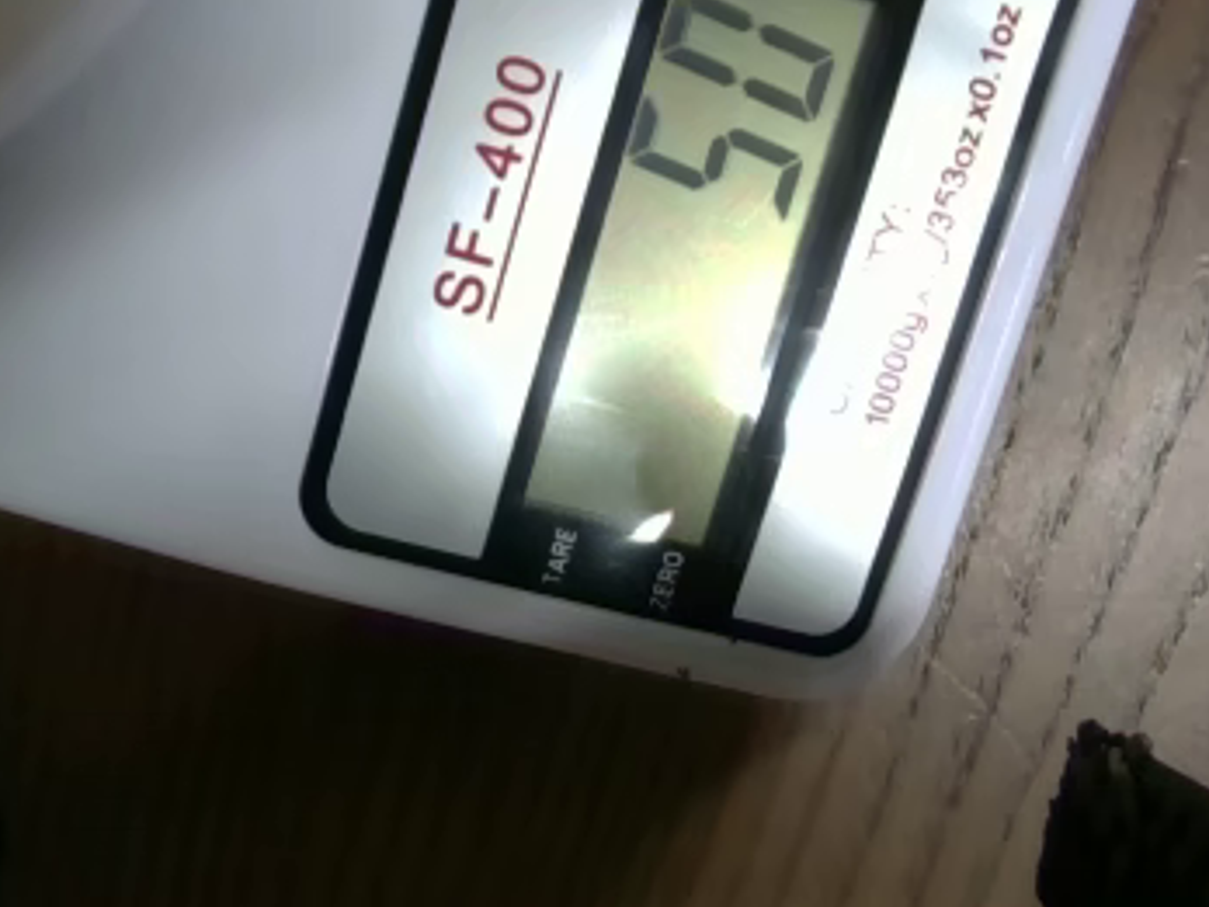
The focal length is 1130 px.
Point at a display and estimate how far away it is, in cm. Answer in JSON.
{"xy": [759, 43], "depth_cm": 10.0}
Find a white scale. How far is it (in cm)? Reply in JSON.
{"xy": [467, 307], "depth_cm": 9.9}
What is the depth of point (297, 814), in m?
0.128
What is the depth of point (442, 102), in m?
0.096
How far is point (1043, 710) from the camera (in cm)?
12.8
